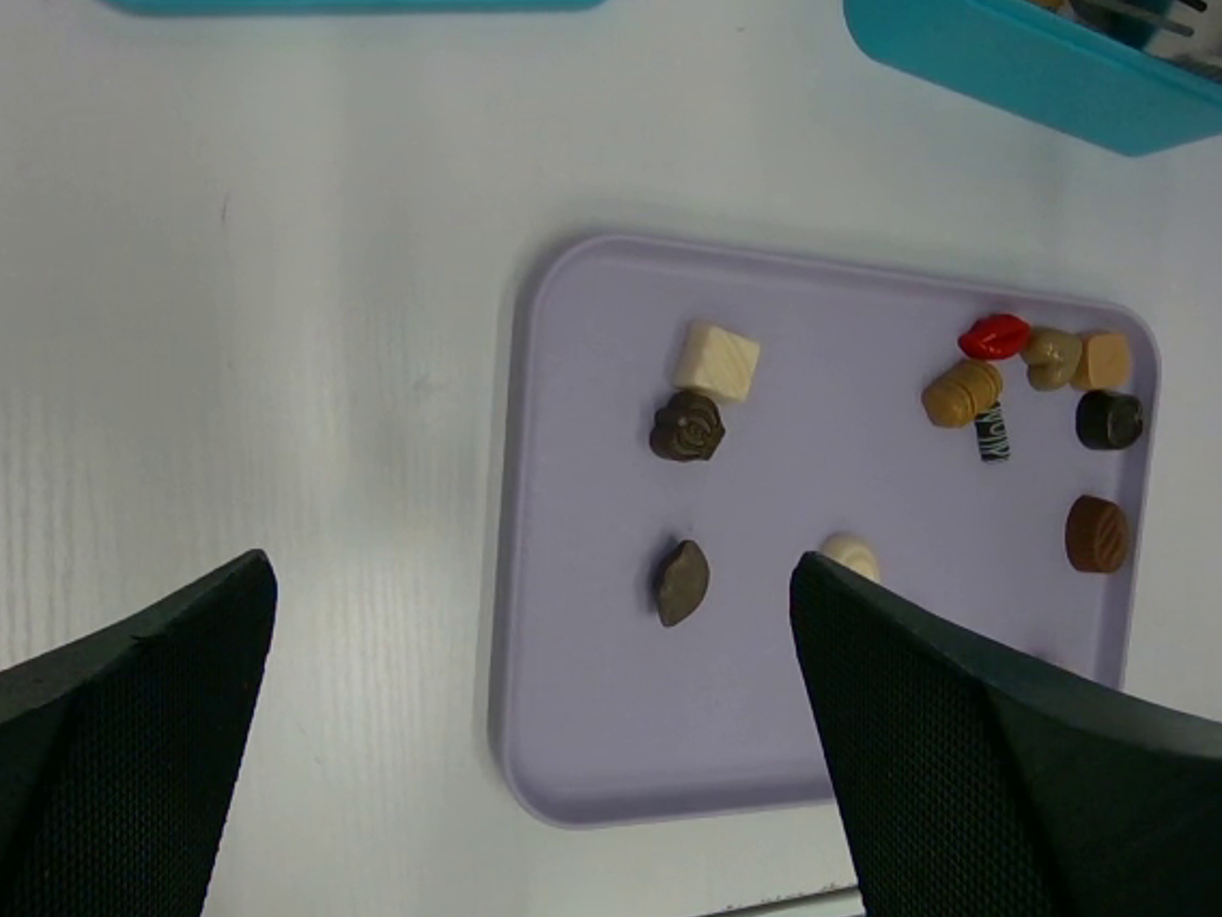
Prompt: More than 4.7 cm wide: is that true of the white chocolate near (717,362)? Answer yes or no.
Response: No.

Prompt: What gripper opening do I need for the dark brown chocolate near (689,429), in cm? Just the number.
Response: 2.5

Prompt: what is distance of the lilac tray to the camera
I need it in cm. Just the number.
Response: 32.9

